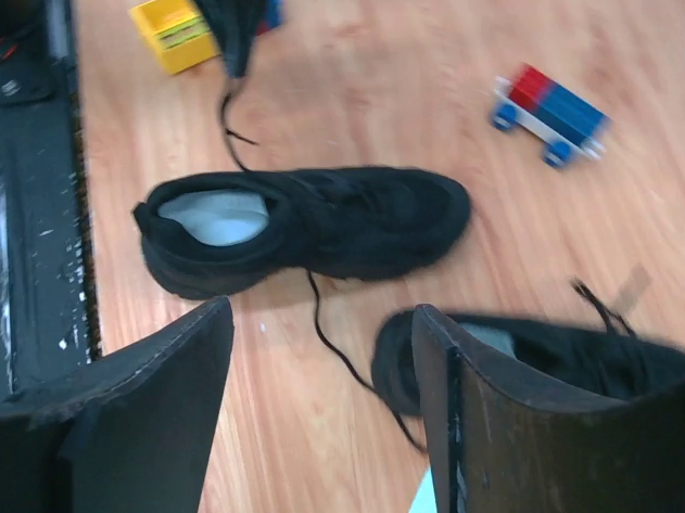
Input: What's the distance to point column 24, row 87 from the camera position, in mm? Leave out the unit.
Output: 455
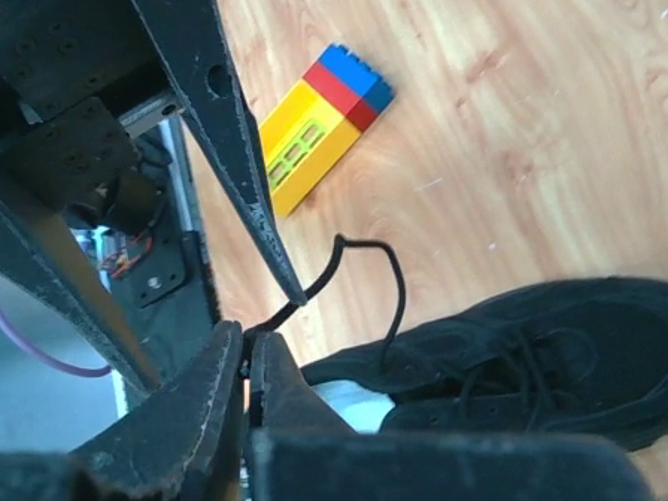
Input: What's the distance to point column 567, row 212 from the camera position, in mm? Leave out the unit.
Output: 434
